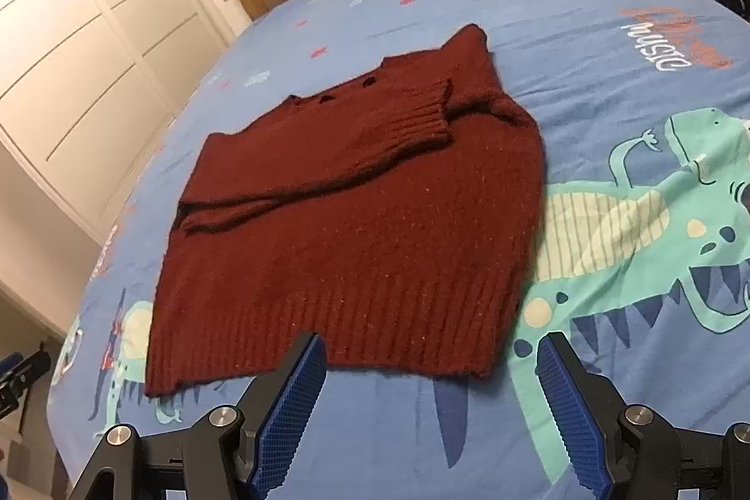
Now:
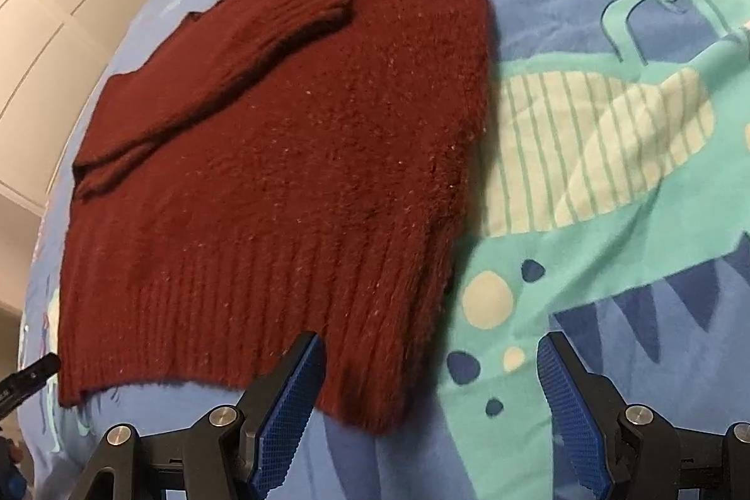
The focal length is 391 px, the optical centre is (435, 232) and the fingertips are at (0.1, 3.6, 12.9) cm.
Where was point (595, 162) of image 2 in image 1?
[597, 244]
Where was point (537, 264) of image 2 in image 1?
[564, 294]
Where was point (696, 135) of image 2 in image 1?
[657, 229]
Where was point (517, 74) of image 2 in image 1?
[557, 192]
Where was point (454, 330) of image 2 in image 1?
[518, 327]
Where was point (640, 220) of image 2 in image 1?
[620, 275]
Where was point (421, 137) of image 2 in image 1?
[504, 226]
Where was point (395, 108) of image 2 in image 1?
[487, 208]
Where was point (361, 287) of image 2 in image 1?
[468, 304]
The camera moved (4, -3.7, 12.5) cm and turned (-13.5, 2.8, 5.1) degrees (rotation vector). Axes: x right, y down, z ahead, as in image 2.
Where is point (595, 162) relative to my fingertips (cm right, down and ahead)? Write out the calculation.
Same point in image 1: (597, 244)
Lens distortion: too large to triangulate
Estimated depth ~ 14.5 cm
Right of the camera ~ 6.4 cm
Down from the camera ~ -2.8 cm
From the fingertips = (right, down, depth) - fingertips = (6.4, -2.8, 14.5) - (0.1, 3.6, 12.9) = (6.3, -6.4, 1.6) cm
Would closing now pinch that exact spot? no
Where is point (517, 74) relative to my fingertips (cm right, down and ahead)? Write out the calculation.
Same point in image 1: (557, 192)
Lens distortion: too large to triangulate
Estimated depth ~ 17.2 cm
Right of the camera ~ 3.9 cm
Down from the camera ~ -7.5 cm
From the fingertips = (right, down, depth) - fingertips = (3.9, -7.5, 17.2) - (0.1, 3.6, 12.9) = (3.8, -11.1, 4.3) cm
Would closing now pinch that exact spot? no
